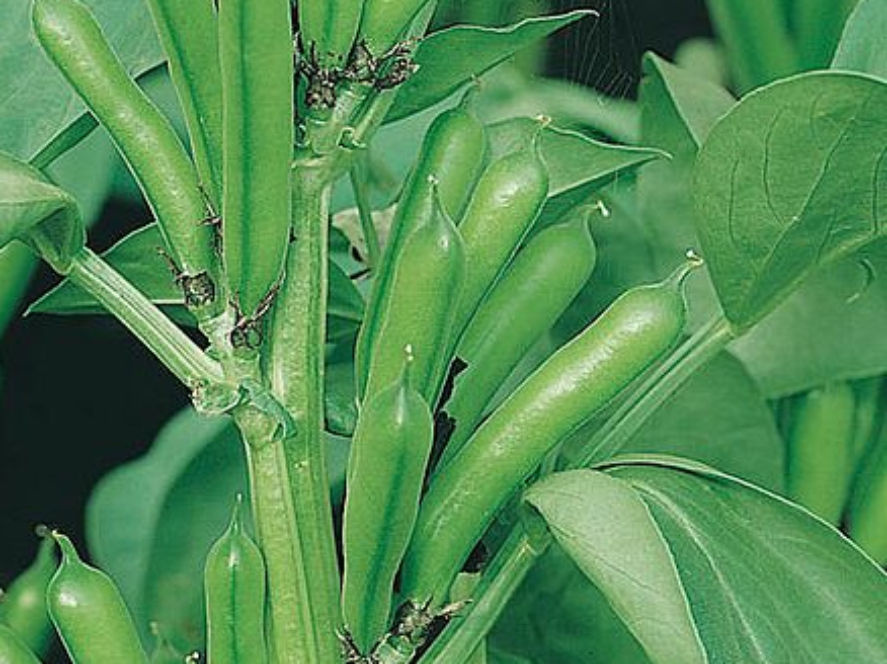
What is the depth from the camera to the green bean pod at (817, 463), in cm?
114.7
